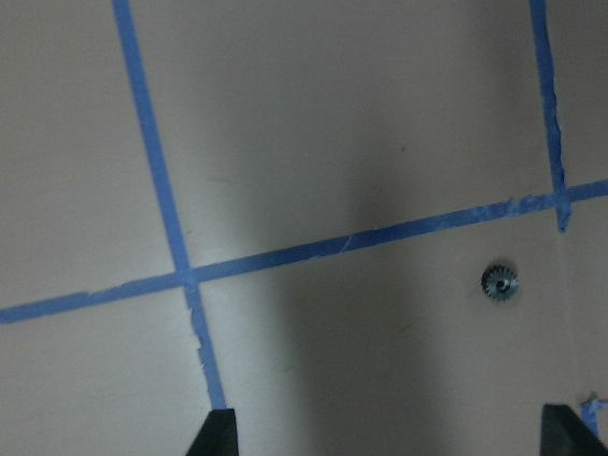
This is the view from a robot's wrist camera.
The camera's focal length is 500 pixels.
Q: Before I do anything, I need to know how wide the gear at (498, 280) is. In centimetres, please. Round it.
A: 2 cm.
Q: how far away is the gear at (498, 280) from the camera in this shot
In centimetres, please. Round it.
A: 32 cm.
